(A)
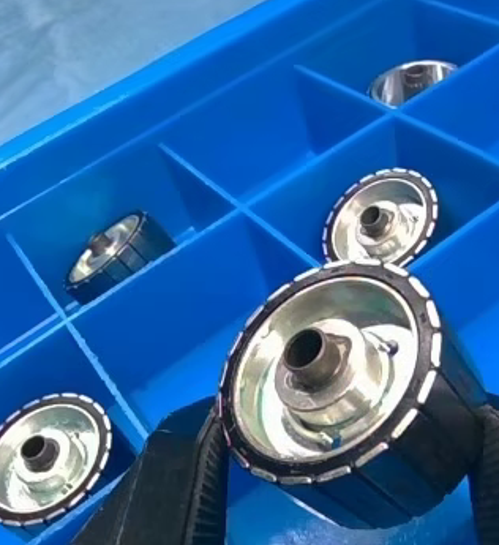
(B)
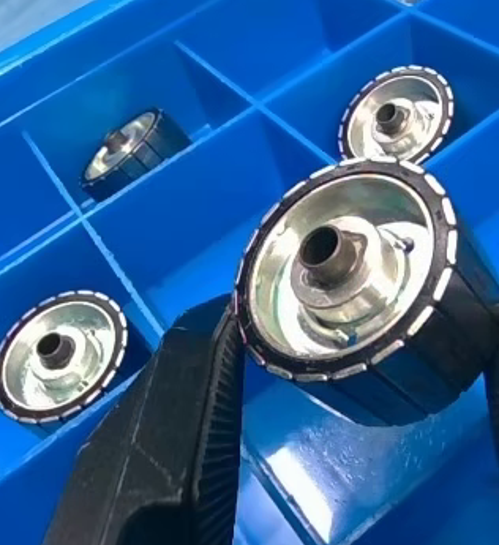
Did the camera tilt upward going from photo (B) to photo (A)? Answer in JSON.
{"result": "yes"}
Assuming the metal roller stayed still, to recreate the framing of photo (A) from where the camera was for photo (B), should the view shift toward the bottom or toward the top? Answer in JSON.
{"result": "toward the top"}
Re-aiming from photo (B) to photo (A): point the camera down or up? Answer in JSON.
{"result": "up"}
